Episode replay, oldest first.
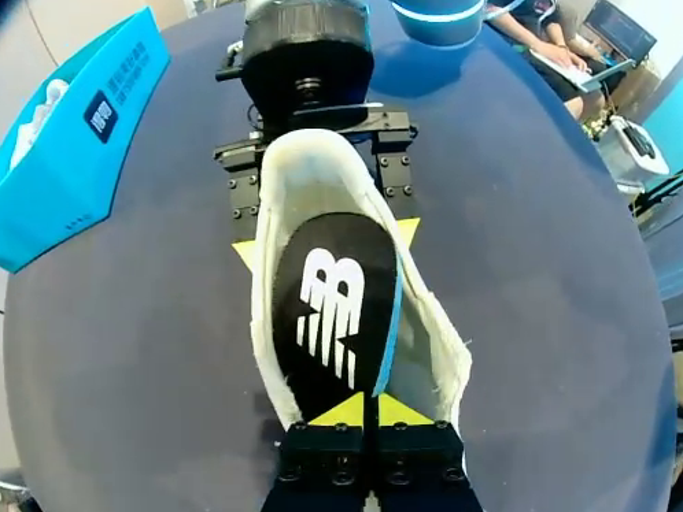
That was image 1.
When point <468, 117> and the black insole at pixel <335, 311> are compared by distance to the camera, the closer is the black insole at pixel <335, 311>.
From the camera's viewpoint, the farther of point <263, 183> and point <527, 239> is point <527, 239>.
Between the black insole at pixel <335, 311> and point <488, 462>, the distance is 7 in.
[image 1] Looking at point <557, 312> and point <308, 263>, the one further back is point <557, 312>.
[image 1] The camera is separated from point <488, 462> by 6 in.
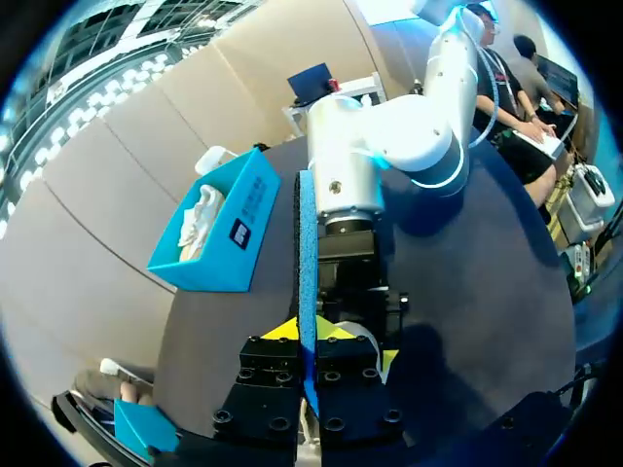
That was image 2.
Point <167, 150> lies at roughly 61 in from the camera.
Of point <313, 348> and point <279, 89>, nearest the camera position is point <313, 348>.
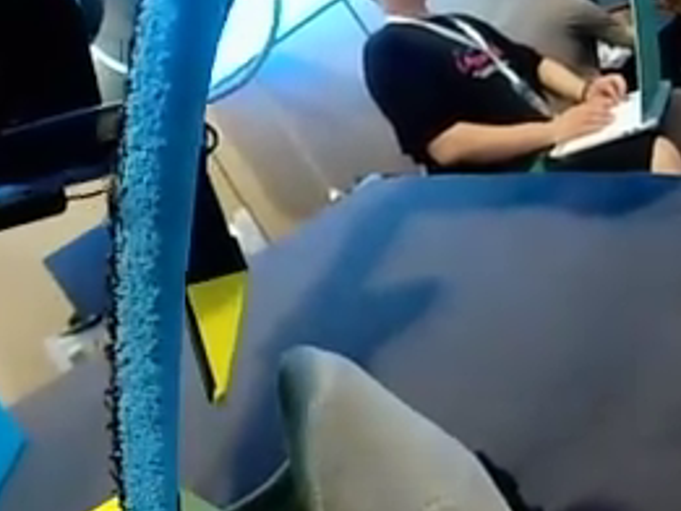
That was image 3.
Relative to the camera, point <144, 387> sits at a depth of 2 in.
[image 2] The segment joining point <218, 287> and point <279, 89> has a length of 87 in.
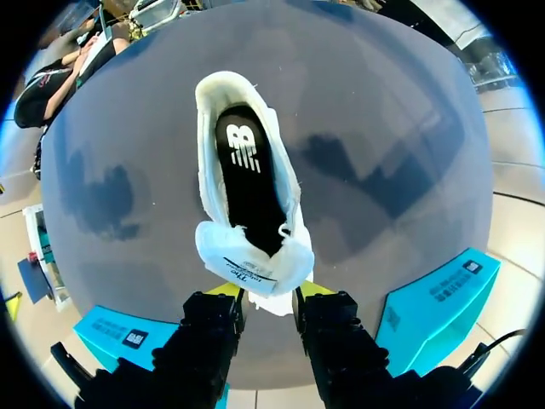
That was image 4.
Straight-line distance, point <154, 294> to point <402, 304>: 18 in.
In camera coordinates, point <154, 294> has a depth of 11 in.
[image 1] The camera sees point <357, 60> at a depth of 5 in.
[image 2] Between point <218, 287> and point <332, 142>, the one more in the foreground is point <332, 142>.
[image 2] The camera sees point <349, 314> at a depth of 9 in.
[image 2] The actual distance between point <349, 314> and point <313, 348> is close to 7 in.
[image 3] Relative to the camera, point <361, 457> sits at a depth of 4 in.
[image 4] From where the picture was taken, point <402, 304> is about 9 in away.
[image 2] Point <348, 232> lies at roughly 9 in from the camera.
